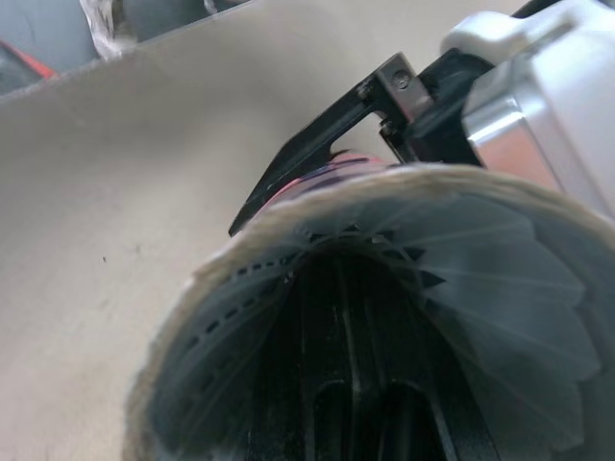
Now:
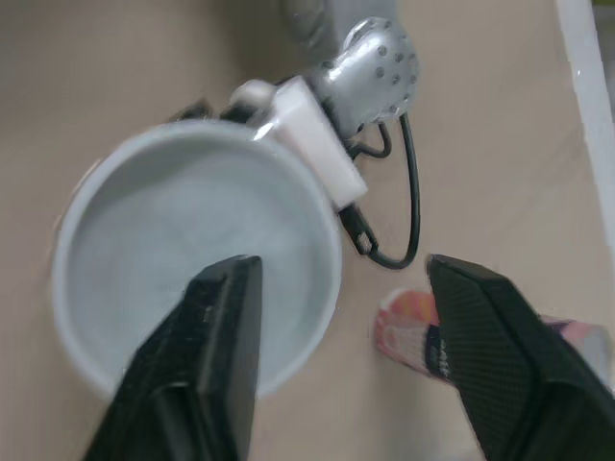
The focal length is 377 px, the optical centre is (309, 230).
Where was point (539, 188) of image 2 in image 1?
out of view
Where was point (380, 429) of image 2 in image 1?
out of view
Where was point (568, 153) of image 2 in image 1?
out of view
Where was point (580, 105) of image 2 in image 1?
out of view
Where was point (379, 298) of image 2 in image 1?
out of view
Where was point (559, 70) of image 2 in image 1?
out of view
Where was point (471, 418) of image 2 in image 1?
on the gripper
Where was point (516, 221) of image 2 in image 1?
out of view
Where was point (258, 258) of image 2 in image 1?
moved
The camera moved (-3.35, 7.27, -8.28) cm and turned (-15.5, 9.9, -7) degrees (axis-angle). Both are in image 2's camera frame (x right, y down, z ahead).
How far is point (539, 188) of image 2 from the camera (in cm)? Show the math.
Same point in image 1: out of view, so can't triangulate
Depth by eye ≈ 44.2 cm
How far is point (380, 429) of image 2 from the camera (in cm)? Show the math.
Same point in image 1: out of view, so can't triangulate
Depth by eye ≈ 31.6 cm
